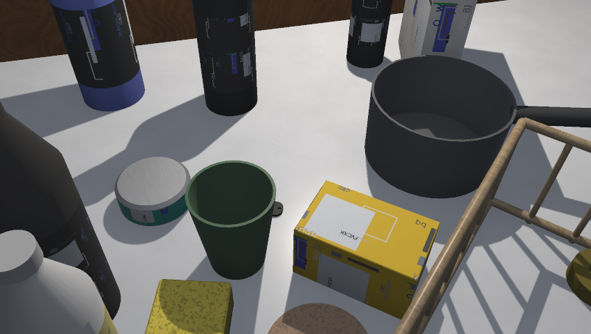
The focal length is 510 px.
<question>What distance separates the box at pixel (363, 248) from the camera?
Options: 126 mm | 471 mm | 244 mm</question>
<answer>471 mm</answer>
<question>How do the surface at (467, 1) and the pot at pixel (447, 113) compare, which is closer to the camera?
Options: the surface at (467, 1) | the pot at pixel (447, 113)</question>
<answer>the surface at (467, 1)</answer>
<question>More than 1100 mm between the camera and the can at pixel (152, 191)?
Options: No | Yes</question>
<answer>No</answer>
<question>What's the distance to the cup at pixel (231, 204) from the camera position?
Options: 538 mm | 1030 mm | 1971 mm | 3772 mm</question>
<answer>538 mm</answer>
